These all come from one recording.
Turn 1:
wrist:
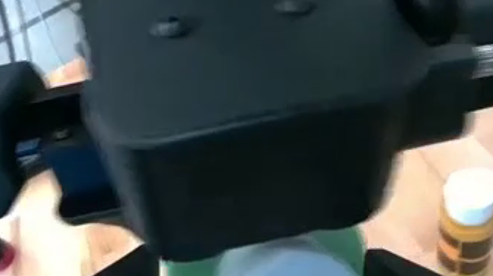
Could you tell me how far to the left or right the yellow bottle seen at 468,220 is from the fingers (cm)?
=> 13.2 to the right
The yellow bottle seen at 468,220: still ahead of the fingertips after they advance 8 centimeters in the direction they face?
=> yes
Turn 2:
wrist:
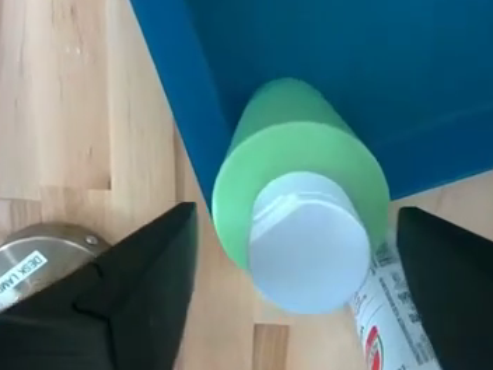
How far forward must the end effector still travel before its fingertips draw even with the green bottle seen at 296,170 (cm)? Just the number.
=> 1.3
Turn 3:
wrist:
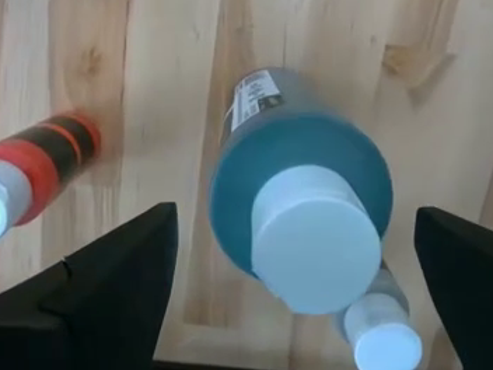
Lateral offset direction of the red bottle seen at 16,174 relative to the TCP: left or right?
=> left
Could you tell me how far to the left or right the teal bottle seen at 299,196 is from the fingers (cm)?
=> 0.1 to the left
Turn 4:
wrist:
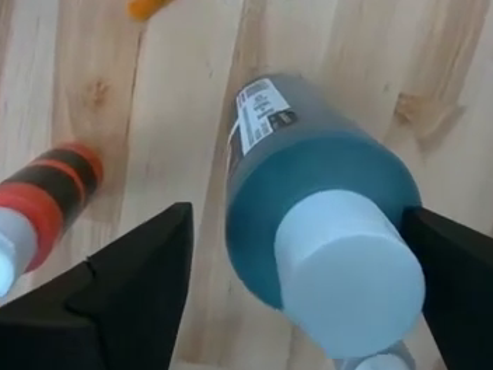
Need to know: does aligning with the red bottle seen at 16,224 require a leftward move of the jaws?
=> yes
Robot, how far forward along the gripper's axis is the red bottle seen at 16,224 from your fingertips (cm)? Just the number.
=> 4.0
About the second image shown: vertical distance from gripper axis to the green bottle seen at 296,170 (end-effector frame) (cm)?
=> 0.8 up
